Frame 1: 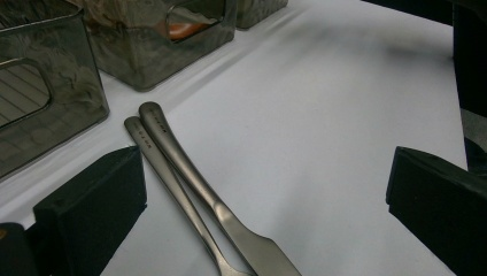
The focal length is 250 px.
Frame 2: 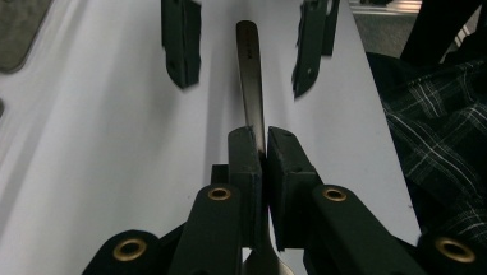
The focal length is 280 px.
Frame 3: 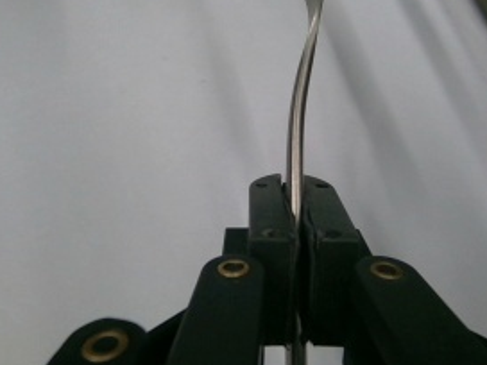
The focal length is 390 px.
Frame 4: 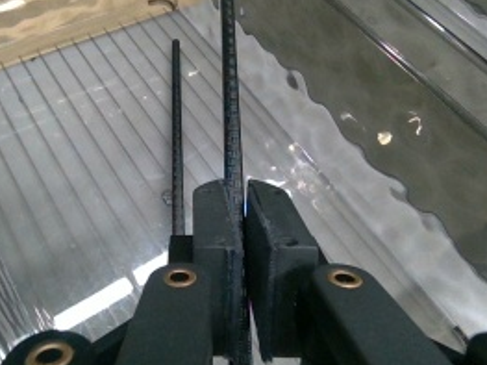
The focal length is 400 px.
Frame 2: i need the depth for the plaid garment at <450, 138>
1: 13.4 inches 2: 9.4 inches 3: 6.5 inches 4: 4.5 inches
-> 2
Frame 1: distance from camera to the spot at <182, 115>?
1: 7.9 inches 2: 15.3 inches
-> 1
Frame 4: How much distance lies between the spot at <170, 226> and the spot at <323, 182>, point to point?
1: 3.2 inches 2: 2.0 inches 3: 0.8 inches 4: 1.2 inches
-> 1
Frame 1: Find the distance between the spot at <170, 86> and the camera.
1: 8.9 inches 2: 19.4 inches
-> 1
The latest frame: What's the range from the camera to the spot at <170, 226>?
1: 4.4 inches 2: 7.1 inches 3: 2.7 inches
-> 2
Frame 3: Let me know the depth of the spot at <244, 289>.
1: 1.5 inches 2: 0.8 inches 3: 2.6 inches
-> 3
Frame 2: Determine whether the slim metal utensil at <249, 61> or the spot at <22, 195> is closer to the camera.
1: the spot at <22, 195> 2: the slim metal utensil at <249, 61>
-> 2
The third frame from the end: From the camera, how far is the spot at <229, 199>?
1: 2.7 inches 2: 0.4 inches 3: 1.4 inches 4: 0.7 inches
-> 1
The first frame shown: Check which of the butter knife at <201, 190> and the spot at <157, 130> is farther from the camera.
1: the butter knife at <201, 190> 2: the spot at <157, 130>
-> 2
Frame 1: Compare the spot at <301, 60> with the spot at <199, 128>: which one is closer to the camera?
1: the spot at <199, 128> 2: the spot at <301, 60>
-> 1
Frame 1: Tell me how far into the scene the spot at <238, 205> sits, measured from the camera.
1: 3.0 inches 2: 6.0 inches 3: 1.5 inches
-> 2
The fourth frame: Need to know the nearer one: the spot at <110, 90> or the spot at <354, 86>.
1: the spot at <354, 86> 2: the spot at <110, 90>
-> 1
